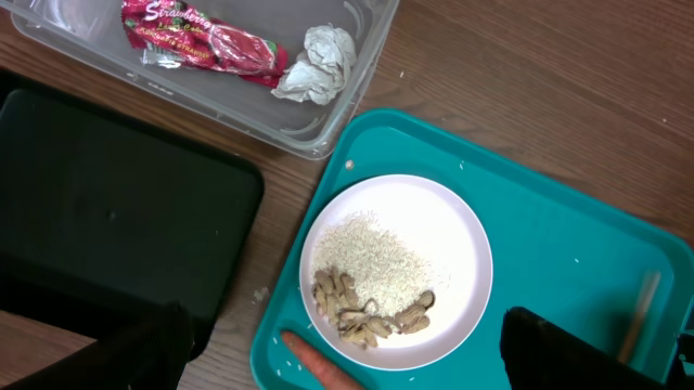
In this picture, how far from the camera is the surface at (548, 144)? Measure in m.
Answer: Maybe 0.373 m.
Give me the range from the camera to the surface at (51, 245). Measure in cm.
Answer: Approximately 32.4 cm.
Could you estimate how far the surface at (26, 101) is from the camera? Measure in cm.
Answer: That's 32.4 cm.
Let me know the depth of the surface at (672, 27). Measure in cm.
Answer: Somewhere near 38.7 cm.
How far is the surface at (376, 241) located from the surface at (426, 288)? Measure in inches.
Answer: Looks like 2.7 in.
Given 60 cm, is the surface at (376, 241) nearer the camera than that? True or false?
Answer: true
